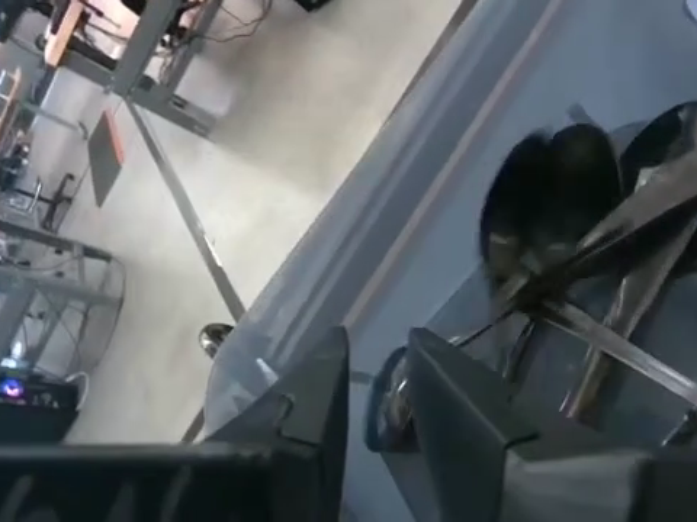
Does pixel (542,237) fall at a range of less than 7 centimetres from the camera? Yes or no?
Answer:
no
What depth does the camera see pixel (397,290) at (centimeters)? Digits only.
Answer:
23.3
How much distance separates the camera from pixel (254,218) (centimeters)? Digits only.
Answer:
199.0
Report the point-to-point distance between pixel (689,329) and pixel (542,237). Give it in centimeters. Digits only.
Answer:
5.3
